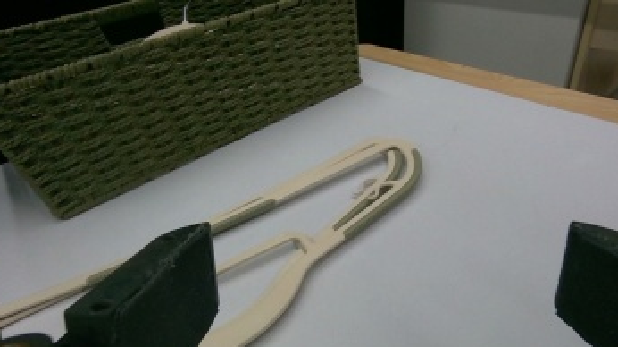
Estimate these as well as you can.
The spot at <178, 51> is 4.1 inches above the tabletop.
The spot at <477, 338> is 0.0 inches above the tabletop.
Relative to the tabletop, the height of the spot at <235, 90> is 2.1 inches.
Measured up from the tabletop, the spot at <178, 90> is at 2.9 inches.
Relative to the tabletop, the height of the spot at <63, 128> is 3.0 inches.
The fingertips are 4.8 inches off the tabletop.
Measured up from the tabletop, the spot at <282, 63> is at 2.4 inches.
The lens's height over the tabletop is 7.8 inches.
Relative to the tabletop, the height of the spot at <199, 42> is 4.2 inches.
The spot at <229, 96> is 2.0 inches above the tabletop.
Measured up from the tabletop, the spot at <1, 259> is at 0.0 inches.
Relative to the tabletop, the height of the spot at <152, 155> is 1.0 inches.
